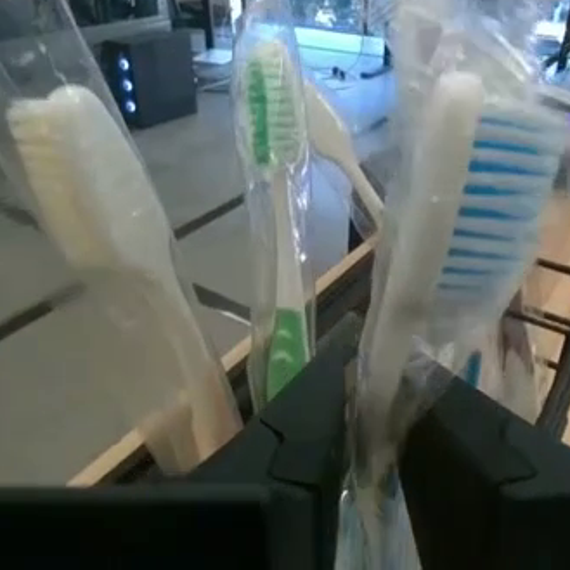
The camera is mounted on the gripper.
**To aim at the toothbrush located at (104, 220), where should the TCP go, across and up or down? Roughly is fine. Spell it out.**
left: four centimetres, then up: three centimetres

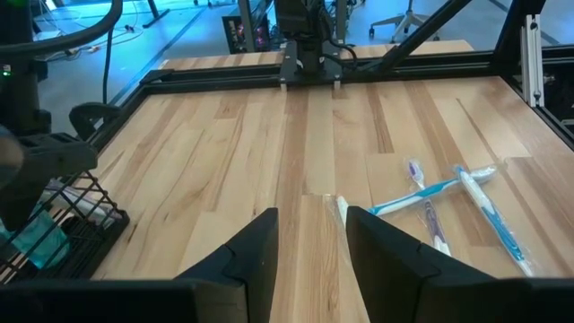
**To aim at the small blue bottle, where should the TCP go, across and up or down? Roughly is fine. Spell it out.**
left: twenty-five centimetres, then down: ten centimetres

